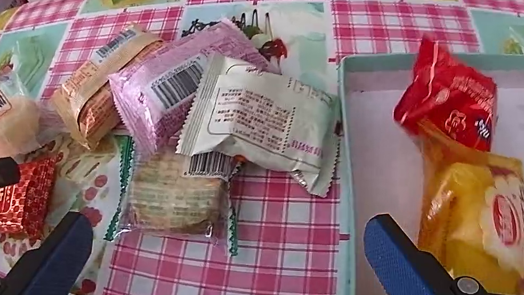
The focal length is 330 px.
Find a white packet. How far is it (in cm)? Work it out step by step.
Location: (274, 121)
Opposite edges: (193, 102), (337, 146)
Size in the image = √((337 - 193)² + (146 - 102)²) = 151 px
Real size ≈ 8.6 cm
Distance = focal length × real size / size in the image = 330 × 8.6 / 151 = 18.8 cm
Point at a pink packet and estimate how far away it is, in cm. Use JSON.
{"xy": [153, 92], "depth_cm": 18.1}
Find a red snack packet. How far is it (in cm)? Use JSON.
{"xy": [449, 92], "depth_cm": 13.1}
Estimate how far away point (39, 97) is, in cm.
26.5
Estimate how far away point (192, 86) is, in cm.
18.6
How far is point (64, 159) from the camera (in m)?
0.223
